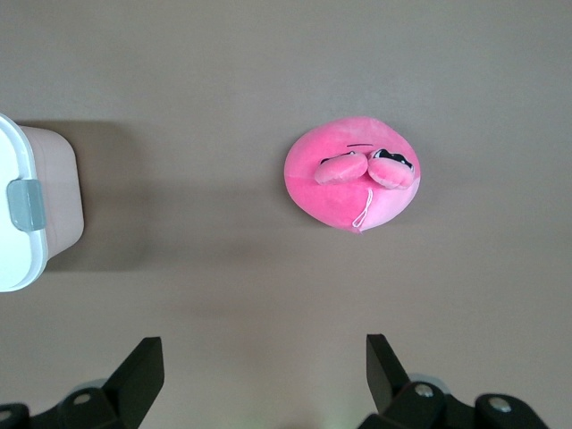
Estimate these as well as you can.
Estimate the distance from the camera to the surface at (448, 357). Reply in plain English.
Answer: Its depth is about 24.3 inches.
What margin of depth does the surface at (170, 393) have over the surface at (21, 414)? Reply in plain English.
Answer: About 21.7 inches.
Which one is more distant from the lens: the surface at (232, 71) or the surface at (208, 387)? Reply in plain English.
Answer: The farther one is the surface at (208, 387).
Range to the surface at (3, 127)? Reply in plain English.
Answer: Around 16.2 inches.
